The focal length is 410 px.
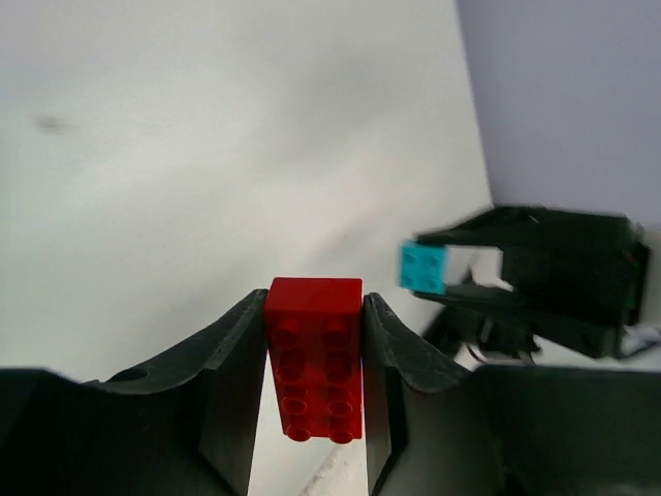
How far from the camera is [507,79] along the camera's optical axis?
27.07 inches

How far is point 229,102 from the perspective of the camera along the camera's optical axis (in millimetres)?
356

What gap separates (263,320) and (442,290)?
183 mm

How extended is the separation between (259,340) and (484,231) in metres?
0.20

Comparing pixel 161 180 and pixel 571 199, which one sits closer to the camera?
pixel 161 180

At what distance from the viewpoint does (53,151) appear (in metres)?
0.26

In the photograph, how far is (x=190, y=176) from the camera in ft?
1.10

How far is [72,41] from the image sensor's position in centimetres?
26.6

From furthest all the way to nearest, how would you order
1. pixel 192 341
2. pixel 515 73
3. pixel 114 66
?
pixel 515 73 > pixel 114 66 > pixel 192 341

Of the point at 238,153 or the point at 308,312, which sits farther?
the point at 238,153

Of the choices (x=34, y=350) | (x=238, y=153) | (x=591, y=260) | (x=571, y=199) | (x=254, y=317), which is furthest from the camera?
(x=571, y=199)

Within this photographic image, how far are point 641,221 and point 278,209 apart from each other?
649 mm

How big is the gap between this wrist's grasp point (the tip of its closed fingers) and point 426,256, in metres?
0.15

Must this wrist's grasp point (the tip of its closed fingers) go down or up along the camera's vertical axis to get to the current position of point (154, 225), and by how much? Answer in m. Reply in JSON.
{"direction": "up", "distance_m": 0.039}

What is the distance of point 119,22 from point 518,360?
0.59 m

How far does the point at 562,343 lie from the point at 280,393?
0.19m

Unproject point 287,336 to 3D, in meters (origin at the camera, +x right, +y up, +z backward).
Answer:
(-0.012, -0.026, -0.128)

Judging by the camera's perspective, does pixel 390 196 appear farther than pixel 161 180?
Yes

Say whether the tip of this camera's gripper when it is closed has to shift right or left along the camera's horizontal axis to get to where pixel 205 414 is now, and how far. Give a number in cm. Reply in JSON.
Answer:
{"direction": "left", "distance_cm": 1.7}

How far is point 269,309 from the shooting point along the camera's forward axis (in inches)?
5.05

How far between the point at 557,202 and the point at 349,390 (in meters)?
0.76

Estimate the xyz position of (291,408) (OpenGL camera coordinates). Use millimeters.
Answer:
(-12, -56, -146)

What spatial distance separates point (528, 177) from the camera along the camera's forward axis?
2.491ft

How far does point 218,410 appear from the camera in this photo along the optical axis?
0.08 m

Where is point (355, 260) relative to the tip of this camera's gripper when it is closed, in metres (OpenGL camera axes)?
(0.042, 0.009, -0.351)

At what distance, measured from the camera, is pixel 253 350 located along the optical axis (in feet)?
0.38

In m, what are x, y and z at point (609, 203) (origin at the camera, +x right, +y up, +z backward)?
(0.496, 0.090, -0.698)
